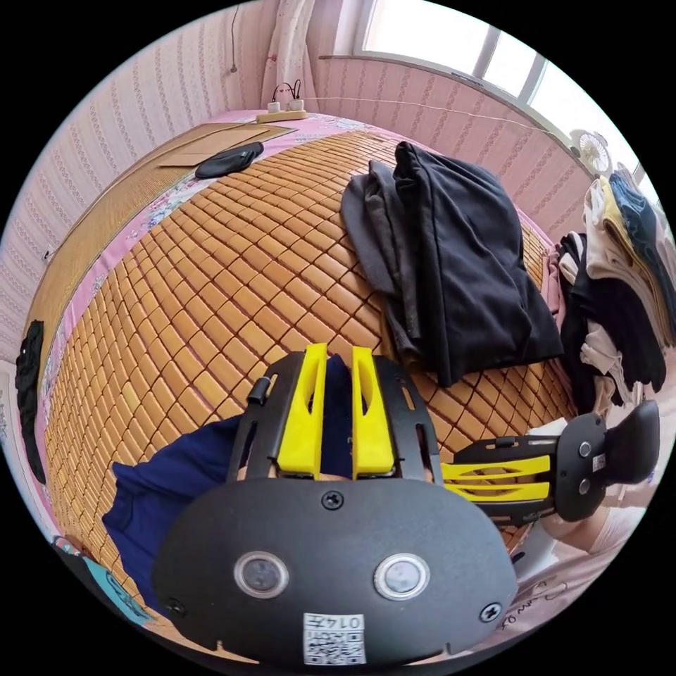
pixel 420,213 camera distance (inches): 7.3
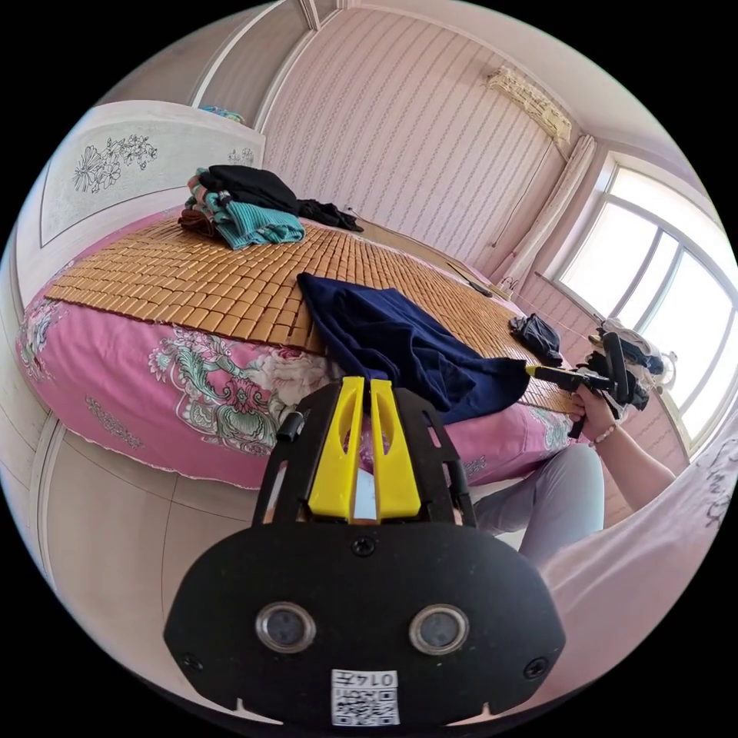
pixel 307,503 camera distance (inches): 2.4
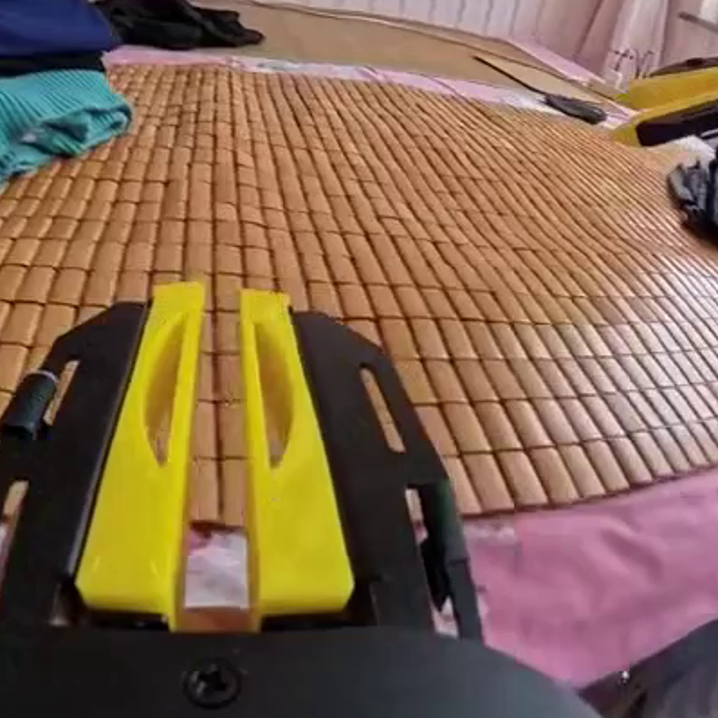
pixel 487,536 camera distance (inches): 11.2
